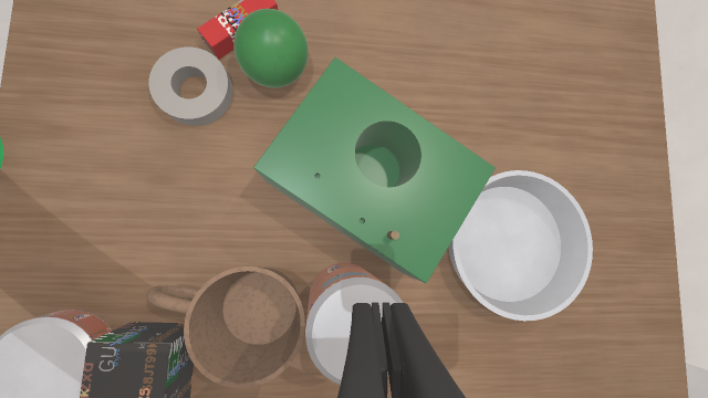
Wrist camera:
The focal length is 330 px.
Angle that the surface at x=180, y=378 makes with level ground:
90°
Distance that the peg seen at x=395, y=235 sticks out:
14 millimetres
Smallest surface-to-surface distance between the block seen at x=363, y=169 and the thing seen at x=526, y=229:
5 millimetres
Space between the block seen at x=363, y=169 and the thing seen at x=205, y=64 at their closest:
74 millimetres
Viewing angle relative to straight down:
9°
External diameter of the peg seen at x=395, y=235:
6 millimetres
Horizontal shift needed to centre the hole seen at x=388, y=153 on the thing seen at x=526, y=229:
159 millimetres
